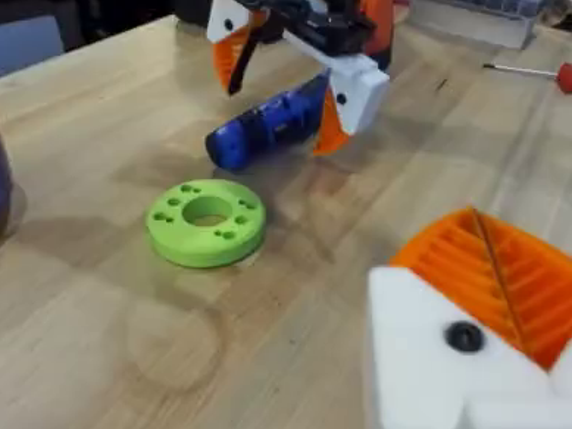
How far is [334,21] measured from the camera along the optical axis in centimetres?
41.1

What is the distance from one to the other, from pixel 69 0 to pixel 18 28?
1.649m

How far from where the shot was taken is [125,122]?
56.6 cm

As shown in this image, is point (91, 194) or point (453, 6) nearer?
point (91, 194)

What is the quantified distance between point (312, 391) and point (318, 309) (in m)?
0.065

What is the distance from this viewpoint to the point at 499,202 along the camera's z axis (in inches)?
18.61

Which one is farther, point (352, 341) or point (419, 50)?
point (419, 50)

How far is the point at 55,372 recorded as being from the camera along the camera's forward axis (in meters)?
0.333

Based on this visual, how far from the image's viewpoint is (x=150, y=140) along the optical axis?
541 millimetres

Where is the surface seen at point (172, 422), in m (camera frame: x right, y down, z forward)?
(-0.062, 0.115, 0.307)

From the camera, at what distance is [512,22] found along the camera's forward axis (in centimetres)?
74.9

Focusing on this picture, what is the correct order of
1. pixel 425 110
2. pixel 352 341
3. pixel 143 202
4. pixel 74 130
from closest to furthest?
pixel 352 341, pixel 143 202, pixel 74 130, pixel 425 110

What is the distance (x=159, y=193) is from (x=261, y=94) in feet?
0.685

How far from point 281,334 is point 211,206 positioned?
134 mm

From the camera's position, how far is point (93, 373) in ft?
1.091

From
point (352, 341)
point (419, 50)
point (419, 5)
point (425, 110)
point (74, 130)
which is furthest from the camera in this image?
point (419, 5)

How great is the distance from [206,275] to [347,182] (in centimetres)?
16.5

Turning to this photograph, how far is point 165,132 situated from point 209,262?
20.6 centimetres

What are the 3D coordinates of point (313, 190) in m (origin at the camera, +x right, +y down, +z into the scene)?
(0.026, -0.022, 0.481)

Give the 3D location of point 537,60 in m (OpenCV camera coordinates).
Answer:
(0.363, -0.223, 0.738)

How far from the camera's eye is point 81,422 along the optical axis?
30.8 centimetres

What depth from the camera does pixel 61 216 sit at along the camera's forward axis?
0.446 metres

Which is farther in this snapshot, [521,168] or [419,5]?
[419,5]
